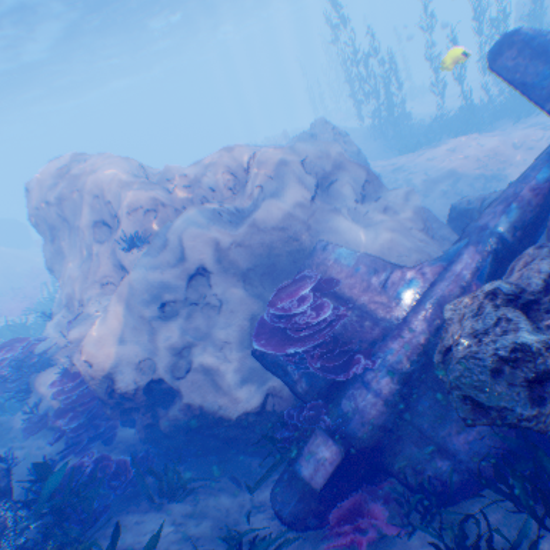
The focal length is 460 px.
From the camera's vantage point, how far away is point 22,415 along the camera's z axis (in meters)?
11.0

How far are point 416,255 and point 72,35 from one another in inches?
1312

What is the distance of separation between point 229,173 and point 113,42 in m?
35.2

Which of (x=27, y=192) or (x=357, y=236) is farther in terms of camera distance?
(x=27, y=192)

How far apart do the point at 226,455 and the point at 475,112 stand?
2298 centimetres

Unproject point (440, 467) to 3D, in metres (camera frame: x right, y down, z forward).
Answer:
(2.49, 2.89, 6.36)

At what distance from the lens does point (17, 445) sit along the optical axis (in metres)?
9.98

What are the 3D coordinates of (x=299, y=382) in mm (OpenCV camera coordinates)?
(446, 1905, 7806)

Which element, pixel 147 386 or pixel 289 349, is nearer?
pixel 289 349

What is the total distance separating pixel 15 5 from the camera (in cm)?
2475

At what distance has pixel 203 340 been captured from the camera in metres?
9.00

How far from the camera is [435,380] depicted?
21.7 ft

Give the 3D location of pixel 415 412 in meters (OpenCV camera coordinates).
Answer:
(2.16, 2.12, 6.66)

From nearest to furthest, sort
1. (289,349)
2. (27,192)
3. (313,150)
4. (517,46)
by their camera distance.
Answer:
1. (289,349)
2. (517,46)
3. (313,150)
4. (27,192)

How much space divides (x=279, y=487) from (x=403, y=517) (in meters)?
2.05

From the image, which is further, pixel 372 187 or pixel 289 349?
pixel 372 187

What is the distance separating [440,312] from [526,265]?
1700mm

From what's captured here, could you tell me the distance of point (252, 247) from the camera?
31.6 ft

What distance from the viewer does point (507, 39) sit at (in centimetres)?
905

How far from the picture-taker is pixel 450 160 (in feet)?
56.9

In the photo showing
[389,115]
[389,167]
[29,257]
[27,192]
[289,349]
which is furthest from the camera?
[29,257]

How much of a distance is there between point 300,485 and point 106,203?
30.0 ft

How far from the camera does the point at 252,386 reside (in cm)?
828
